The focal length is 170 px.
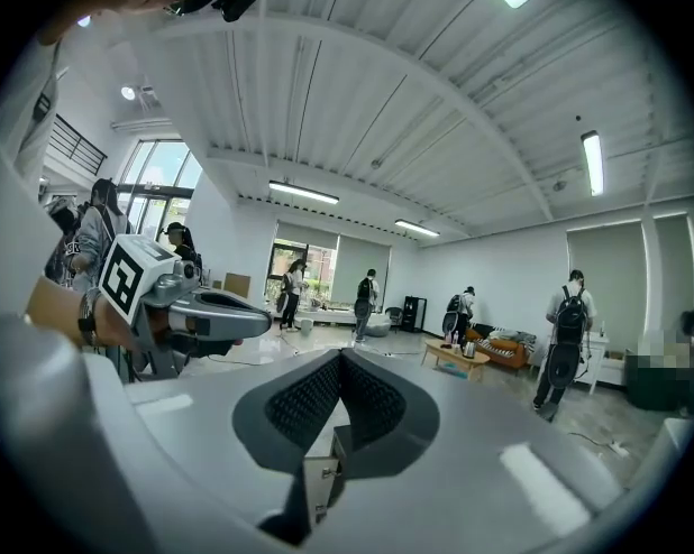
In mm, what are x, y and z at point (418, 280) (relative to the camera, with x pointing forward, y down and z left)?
(5430, 144, -2370)

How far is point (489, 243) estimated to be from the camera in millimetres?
3293

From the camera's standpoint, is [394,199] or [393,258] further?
[393,258]

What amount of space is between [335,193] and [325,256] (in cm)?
194.7

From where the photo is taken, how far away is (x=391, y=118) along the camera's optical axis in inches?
51.58

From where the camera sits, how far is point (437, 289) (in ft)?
15.20

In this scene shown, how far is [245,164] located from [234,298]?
2.83 metres

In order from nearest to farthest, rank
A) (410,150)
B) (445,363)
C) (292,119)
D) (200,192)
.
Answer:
1. (292,119)
2. (410,150)
3. (445,363)
4. (200,192)

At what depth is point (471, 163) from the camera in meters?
1.65

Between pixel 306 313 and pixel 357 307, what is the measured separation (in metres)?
1.39

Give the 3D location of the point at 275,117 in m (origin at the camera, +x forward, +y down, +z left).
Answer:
(1.368, -1.801, 0.803)

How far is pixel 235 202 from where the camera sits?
358.2cm

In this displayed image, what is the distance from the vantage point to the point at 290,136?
1691mm

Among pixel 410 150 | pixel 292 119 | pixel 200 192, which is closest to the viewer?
pixel 292 119

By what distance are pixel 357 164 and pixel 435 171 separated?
1123 millimetres

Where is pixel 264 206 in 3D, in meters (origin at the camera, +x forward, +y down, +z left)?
(3.913, -1.803, 2.137)

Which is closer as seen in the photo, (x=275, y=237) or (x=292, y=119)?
(x=292, y=119)

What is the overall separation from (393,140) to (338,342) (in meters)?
3.48

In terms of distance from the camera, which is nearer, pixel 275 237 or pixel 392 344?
pixel 392 344

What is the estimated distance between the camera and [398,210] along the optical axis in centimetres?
350.2

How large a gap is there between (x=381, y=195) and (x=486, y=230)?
2687mm

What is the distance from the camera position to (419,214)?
307.1 centimetres

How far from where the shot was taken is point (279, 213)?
4056 mm
